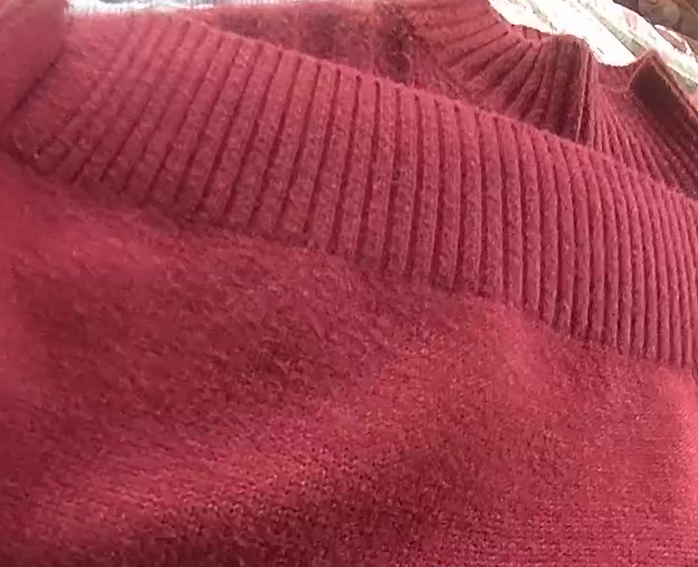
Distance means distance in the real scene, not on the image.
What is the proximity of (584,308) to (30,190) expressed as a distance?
0.162 m

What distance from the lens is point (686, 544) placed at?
0.478 feet

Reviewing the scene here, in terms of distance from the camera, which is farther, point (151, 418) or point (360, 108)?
point (360, 108)

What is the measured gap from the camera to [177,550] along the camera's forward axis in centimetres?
10.4

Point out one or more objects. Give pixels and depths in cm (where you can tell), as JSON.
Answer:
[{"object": "ribbed hem band", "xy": [397, 170]}, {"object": "ribbed collar", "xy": [518, 49], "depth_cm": 22.4}]

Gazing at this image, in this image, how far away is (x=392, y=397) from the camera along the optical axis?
0.137 m

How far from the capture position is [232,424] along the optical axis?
122 mm

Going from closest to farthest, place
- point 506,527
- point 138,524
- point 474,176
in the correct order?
point 138,524, point 506,527, point 474,176

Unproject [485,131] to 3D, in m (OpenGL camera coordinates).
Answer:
(0.047, 0.051, -0.180)

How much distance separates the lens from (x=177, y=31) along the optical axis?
16.5 centimetres

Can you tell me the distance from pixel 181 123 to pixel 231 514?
10.5 cm

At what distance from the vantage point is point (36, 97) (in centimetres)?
13.7

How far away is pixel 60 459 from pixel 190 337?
0.135ft

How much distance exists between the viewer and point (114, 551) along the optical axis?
0.327 feet

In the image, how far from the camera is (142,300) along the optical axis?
0.128m

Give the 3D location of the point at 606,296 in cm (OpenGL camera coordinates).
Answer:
(8.5, 0.0, -17.3)

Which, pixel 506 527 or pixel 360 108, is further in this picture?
pixel 360 108

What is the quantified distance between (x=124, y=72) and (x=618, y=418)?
181 mm
